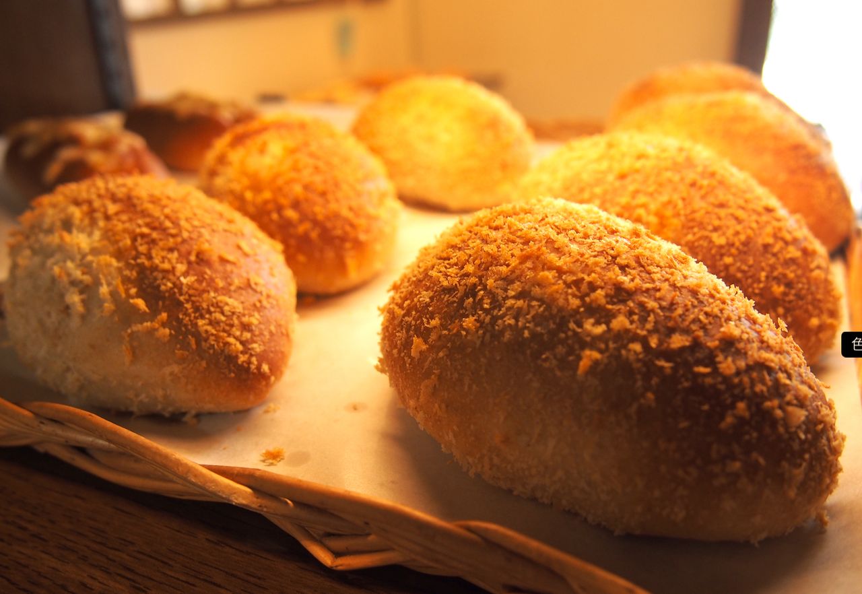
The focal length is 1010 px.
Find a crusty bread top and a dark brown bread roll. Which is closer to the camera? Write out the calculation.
Crusty bread top: pixel (704, 220), depth ≈ 33.1 cm
Dark brown bread roll: pixel (185, 125), depth ≈ 55.4 cm
Comparison: 33.1 < 55.4
Answer: crusty bread top
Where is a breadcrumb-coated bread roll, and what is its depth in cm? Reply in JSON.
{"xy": [608, 375], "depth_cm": 25.7}
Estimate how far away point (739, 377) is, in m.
0.256
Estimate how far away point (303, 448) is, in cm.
29.9
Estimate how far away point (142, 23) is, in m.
0.696
